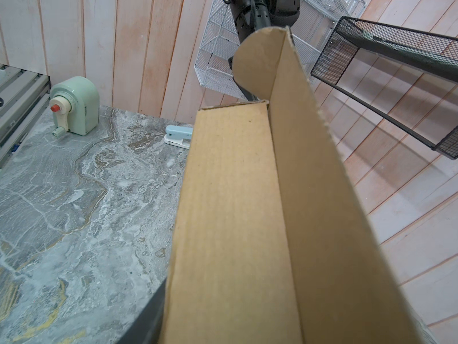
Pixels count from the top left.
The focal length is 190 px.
Would you agree or disagree that, from the camera's view, the pale green dispenser is not on the gripper's right?
Answer: agree
After a vertical cut through the gripper's center, which piece, left or right, should I keep to get rid of the pale green dispenser?
Answer: right
